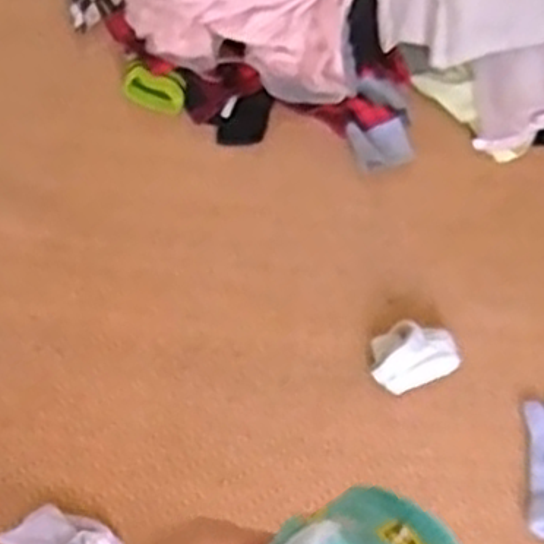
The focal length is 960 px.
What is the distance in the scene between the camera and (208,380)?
3.080 ft

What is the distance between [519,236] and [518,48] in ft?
0.663

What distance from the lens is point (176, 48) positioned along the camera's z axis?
3.525 ft

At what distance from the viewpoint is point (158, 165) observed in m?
1.068

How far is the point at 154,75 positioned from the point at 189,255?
0.212m

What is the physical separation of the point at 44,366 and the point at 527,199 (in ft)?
1.740

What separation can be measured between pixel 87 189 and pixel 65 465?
0.312m

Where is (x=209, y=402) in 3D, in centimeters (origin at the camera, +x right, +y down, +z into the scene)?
(-6.1, 12.9, 92.9)

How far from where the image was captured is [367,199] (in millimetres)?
1036

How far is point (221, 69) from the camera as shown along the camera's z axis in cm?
107.6

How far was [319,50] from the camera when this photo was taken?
1.047 meters

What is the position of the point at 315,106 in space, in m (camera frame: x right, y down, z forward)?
(0.045, -0.174, 1.060)

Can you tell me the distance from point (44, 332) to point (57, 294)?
0.147 ft

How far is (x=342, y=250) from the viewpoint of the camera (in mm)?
1012

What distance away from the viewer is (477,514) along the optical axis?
0.886 m

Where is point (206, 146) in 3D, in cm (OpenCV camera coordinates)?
(-7.2, -13.3, 107.0)

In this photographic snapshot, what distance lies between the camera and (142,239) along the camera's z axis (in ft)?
3.338
